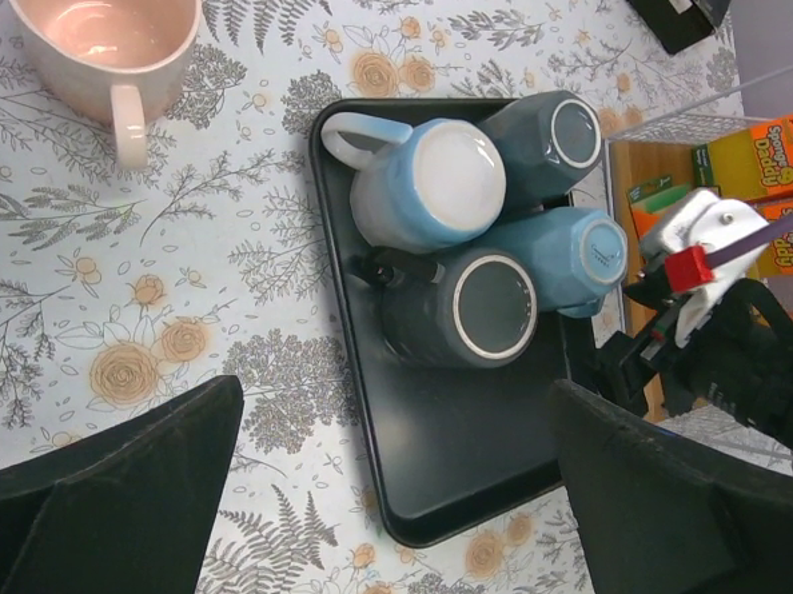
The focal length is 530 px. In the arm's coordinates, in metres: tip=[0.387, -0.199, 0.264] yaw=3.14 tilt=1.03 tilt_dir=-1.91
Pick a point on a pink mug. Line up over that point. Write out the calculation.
Pink mug: pixel (108, 54)
Going straight down, the gripper lands at: (228, 371)
Error right in the picture ~ -0.081 m
Error up in the picture ~ 0.200 m
Picture right, in the arm's axes = (cos(yaw), sin(yaw)) = (cos(3.14), sin(3.14)) = (-1.000, 0.002)
Picture up, in the arm's axes = (-sin(yaw), cos(yaw)) = (-0.002, -1.000)
Move = error right * picture right + error up * picture up = -0.081 * (-1.000, 0.002) + 0.200 * (-0.002, -1.000) = (0.081, -0.200) m
New position = tip + move = (0.387, -0.199) + (0.081, -0.200) = (0.468, -0.399) m
Length of the move = sqrt(0.081**2 + (-0.200)**2) = 0.216 m
Lined up to begin with (within 0.02 m)? 0.216 >= 0.02, so no
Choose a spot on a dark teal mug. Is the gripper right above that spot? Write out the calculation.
Dark teal mug: pixel (556, 140)
Going straight down, the gripper lands at: (228, 371)
Error right in the picture ~ 0.184 m
Error up in the picture ~ 0.155 m
Picture right, in the arm's axes = (cos(yaw), sin(yaw)) = (cos(3.14), sin(3.14)) = (-1.000, 0.002)
Picture up, in the arm's axes = (-sin(yaw), cos(yaw)) = (-0.002, -1.000)
Move = error right * picture right + error up * picture up = 0.184 * (-1.000, 0.002) + 0.155 * (-0.002, -1.000) = (-0.184, -0.155) m
New position = tip + move = (0.387, -0.199) + (-0.184, -0.155) = (0.203, -0.354) m
Length of the move = sqrt((-0.184)**2 + (-0.155)**2) = 0.241 m
Lined up (within 0.02 m)? 0.241 >= 0.02, so no
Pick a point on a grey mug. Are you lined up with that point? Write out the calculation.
Grey mug: pixel (469, 307)
Going straight down, the gripper lands at: (228, 371)
Error right in the picture ~ 0.135 m
Error up in the picture ~ 0.043 m
Picture right, in the arm's axes = (cos(yaw), sin(yaw)) = (cos(3.14), sin(3.14)) = (-1.000, 0.002)
Picture up, in the arm's axes = (-sin(yaw), cos(yaw)) = (-0.002, -1.000)
Move = error right * picture right + error up * picture up = 0.135 * (-1.000, 0.002) + 0.043 * (-0.002, -1.000) = (-0.135, -0.043) m
New position = tip + move = (0.387, -0.199) + (-0.135, -0.043) = (0.252, -0.242) m
Length of the move = sqrt((-0.135)**2 + (-0.043)**2) = 0.142 m
Lined up (within 0.02 m)? 0.142 >= 0.02, so no
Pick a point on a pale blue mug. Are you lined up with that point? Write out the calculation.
Pale blue mug: pixel (429, 180)
Going straight down, the gripper lands at: (228, 371)
Error right in the picture ~ 0.101 m
Error up in the picture ~ 0.121 m
Picture right, in the arm's axes = (cos(yaw), sin(yaw)) = (cos(3.14), sin(3.14)) = (-1.000, 0.002)
Picture up, in the arm's axes = (-sin(yaw), cos(yaw)) = (-0.002, -1.000)
Move = error right * picture right + error up * picture up = 0.101 * (-1.000, 0.002) + 0.121 * (-0.002, -1.000) = (-0.101, -0.121) m
New position = tip + move = (0.387, -0.199) + (-0.101, -0.121) = (0.286, -0.320) m
Length of the move = sqrt((-0.101)**2 + (-0.121)**2) = 0.158 m
Lined up (within 0.02 m)? 0.158 >= 0.02, so no
